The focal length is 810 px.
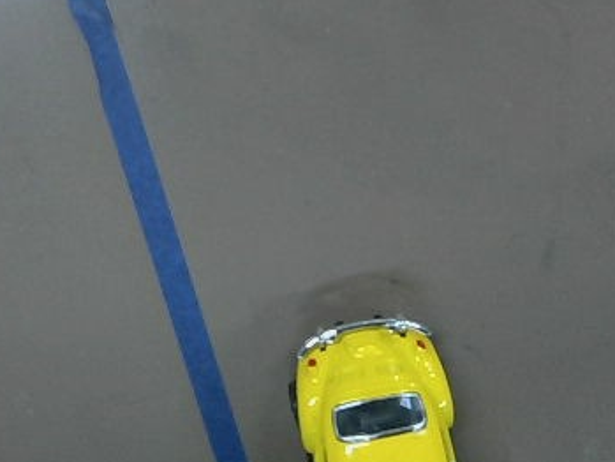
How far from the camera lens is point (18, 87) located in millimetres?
247

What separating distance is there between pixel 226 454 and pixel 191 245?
0.228 feet

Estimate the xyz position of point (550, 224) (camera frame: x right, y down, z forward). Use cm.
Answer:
(7.6, -0.2, 25.5)

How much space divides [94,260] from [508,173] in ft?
0.431

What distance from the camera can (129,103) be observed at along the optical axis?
0.814ft

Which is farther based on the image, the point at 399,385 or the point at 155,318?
the point at 155,318

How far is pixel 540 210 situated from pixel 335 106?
0.071 meters

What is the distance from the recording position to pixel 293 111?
24.9cm

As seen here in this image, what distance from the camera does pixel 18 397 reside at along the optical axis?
0.260 m

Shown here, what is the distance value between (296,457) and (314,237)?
7.3cm

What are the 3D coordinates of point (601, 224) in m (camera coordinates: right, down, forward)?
(0.092, -0.002, 0.255)

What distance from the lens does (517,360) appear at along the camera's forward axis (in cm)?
26.1

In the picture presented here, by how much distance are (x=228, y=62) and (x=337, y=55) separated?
33 millimetres

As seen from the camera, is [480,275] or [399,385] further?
[480,275]

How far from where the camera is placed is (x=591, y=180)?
253 millimetres

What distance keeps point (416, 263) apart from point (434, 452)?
0.060 meters

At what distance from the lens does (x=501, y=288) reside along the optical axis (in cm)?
25.8

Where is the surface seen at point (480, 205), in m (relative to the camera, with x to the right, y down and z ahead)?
(0.054, -0.008, 0.254)

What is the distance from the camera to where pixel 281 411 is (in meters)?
0.262

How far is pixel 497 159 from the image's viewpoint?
25.2 centimetres
